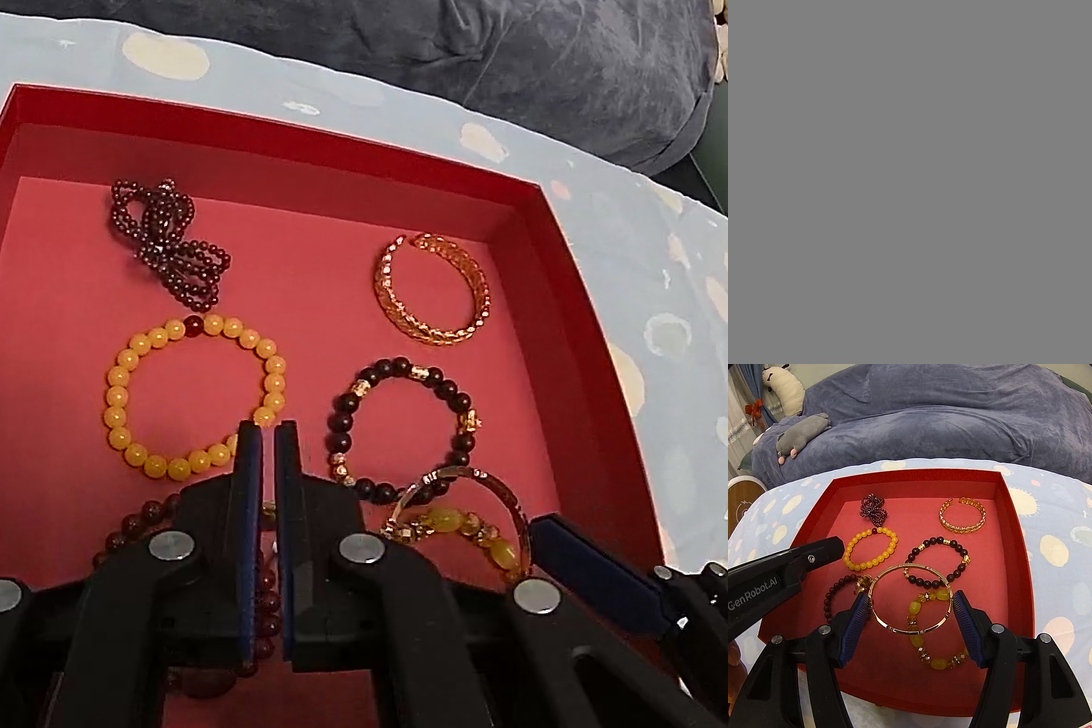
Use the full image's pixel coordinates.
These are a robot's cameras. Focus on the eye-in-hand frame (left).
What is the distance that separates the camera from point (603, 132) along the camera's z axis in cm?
91.1

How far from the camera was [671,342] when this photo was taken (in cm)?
34.3

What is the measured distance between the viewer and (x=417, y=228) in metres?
0.27

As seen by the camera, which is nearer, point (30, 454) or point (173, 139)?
point (30, 454)

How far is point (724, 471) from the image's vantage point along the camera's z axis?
0.31 m

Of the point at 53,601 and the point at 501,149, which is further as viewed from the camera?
the point at 501,149

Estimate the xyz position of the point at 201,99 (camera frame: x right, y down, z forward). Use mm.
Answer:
(-81, -135, 255)

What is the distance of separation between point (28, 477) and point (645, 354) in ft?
1.08

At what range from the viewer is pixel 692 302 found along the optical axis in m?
0.38

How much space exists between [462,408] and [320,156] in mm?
119

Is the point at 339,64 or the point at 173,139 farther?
the point at 339,64

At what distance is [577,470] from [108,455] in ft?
0.61

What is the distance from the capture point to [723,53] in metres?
1.24

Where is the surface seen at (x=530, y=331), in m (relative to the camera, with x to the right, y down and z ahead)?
(0.080, -0.014, 0.261)

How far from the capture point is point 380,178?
23.3 centimetres

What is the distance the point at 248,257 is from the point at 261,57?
157mm

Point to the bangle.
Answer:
[459,491]

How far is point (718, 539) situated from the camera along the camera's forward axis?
281 millimetres
